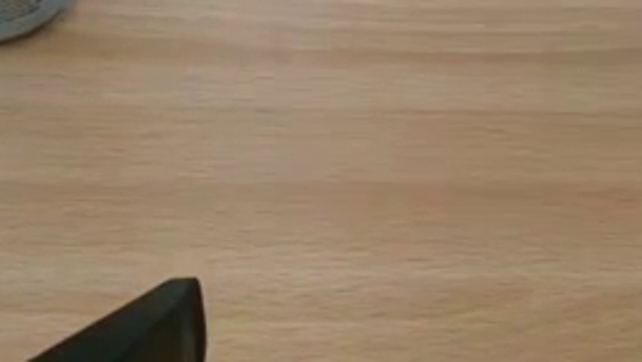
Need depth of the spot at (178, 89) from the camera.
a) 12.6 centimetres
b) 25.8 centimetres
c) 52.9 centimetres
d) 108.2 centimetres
b)
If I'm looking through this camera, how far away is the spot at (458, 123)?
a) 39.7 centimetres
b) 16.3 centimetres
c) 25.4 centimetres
c)
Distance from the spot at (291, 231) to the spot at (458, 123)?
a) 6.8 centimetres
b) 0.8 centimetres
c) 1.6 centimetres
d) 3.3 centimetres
a)
